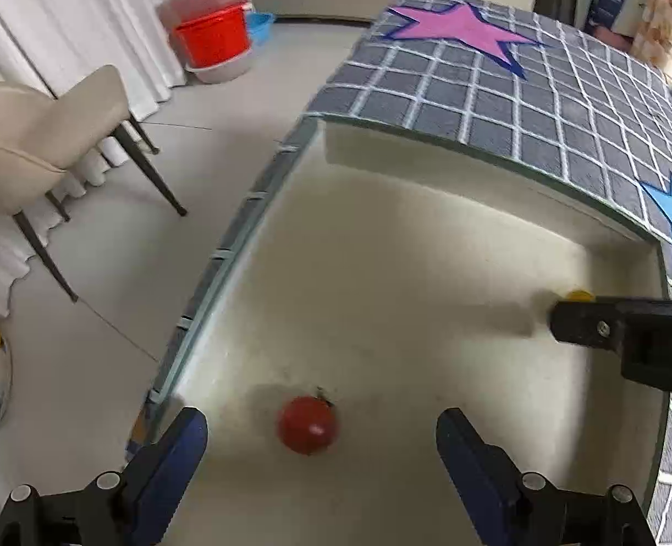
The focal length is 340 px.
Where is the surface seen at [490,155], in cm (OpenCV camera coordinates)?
(8.1, -6.4, 15.8)

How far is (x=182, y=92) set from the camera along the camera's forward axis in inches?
52.06

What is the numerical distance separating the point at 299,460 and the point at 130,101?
157.3 centimetres

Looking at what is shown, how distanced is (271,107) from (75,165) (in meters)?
0.794

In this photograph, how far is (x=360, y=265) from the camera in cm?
16.7

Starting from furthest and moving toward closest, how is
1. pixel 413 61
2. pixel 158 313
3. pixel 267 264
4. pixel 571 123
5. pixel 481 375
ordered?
pixel 158 313, pixel 413 61, pixel 571 123, pixel 267 264, pixel 481 375

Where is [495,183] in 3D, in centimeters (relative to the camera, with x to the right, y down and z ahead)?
(8.8, -5.1, 16.9)

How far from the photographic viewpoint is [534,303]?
0.496 feet

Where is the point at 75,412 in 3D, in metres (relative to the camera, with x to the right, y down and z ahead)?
(-0.738, 0.366, 0.688)

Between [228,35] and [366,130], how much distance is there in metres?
1.430

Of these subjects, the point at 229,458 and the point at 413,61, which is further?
the point at 413,61

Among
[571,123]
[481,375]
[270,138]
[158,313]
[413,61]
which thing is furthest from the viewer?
[270,138]

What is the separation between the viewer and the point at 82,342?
0.787 m

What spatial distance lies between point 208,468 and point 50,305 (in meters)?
1.186

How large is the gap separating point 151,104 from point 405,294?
1611mm

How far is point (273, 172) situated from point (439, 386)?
0.519ft

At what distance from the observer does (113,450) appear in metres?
0.638

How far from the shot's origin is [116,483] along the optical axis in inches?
2.26

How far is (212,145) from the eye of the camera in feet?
3.571

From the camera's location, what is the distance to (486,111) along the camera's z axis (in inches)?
9.00

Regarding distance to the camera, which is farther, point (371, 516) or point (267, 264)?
point (267, 264)

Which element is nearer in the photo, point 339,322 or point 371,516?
point 371,516

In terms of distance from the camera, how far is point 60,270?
92.4cm
